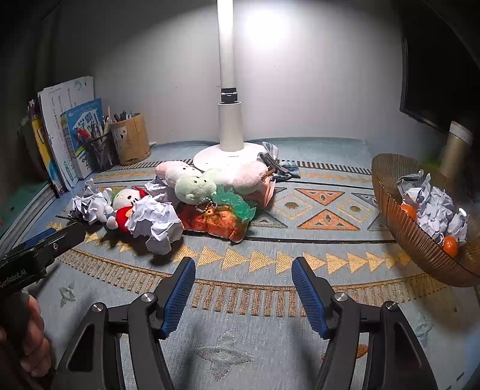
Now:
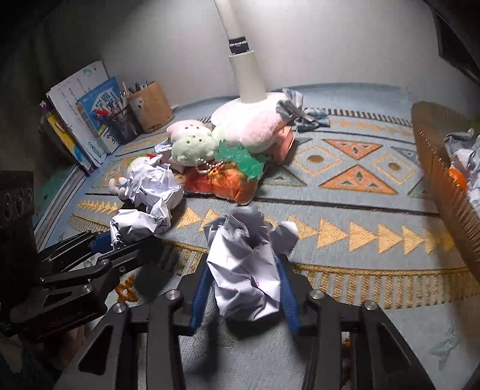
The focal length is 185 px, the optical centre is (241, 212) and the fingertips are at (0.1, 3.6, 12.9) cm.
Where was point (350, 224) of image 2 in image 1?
[326, 254]
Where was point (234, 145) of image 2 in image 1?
[229, 189]
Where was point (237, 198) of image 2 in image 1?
[232, 237]
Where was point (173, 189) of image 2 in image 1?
[173, 222]
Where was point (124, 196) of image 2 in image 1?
[115, 225]
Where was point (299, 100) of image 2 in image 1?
[276, 153]
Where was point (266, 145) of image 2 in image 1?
[250, 191]
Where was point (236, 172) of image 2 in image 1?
[230, 214]
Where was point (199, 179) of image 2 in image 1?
[194, 218]
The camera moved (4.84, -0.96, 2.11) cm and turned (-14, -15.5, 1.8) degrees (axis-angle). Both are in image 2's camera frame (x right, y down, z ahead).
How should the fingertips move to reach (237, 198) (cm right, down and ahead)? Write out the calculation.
In image 1: (232, 237)
Lens distortion: small
With the camera's turn undone = (232, 237) rotated by (14, 15.5, -1.8) degrees = (283, 191)
Shift in x = 283 − 237 = 46 px
Pixels from centre = 283 − 241 = 42 px
Depth = (focal length × move right − pixels from centre × move ahead) ÷ shift = (185 × 4.84 − 42 × 2.11) ÷ 46 = (895.4 − 88.62) ÷ 46 = 806.78 ÷ 46 = 17.5 cm
Right of the camera = (x − centre x) × depth ÷ focal length = (237 − 241) × 17.5 ÷ 185 = -0.4 cm
Down from the camera = (y − centre y) × depth ÷ focal length = (198 − 212) × 17.5 ÷ 185 = -1.3 cm
From the fingertips = (right, down, depth) − fingertips = (-0.4, -1.3, 17.5) − (0.1, 3.6, 12.9) = (-0.5, -4.9, 4.6) cm
Between the fingers? no
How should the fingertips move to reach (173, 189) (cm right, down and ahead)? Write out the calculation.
In image 1: (173, 222)
Lens distortion: small
With the camera's turn undone = (173, 222) rotated by (14, 15.5, -1.8) degrees = (225, 178)
Shift in x = 225 − 173 = 52 px
Pixels from centre = 225 − 241 = -16 px
Depth = (focal length × move right − pixels from centre × move ahead) ÷ shift = (185 × 4.84 − (-16) × 2.11) ÷ 52 = (895.4 − (-33.76)) ÷ 52 = 929.16 ÷ 52 = 17.9 cm
Right of the camera ≈ -6.9 cm
Down from the camera ≈ -2.3 cm
From the fingertips = (right, down, depth) − fingertips = (-6.9, -2.3, 17.9) − (0.1, 3.6, 12.9) = (-7.0, -5.9, 5.0) cm
Between the fingers? no
